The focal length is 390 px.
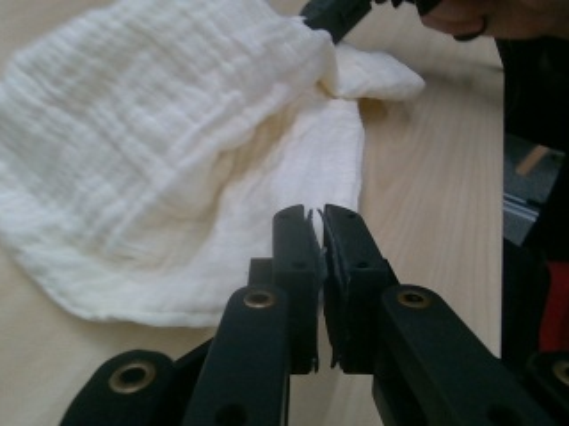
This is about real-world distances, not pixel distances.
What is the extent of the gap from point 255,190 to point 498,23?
22.5 centimetres

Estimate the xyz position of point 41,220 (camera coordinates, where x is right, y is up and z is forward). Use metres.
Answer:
(-0.105, -0.003, 0.163)

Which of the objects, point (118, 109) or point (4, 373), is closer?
point (4, 373)

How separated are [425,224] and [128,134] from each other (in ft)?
0.512

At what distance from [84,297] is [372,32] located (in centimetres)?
34.9

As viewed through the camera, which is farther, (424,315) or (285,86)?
(285,86)

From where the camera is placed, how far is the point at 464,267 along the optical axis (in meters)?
0.195

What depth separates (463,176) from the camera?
0.245m

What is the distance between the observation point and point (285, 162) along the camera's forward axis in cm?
19.2

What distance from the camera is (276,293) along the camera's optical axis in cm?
7.2

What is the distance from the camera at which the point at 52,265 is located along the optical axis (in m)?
0.150

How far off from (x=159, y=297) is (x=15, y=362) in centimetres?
5.2

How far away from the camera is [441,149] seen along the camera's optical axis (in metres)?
0.261

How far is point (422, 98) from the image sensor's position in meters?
0.304

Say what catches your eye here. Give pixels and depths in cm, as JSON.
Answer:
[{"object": "cloth", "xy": [150, 134], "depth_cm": 16.5}]

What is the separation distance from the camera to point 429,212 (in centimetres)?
21.7

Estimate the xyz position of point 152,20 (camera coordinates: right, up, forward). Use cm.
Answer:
(-5.8, 8.4, 16.6)
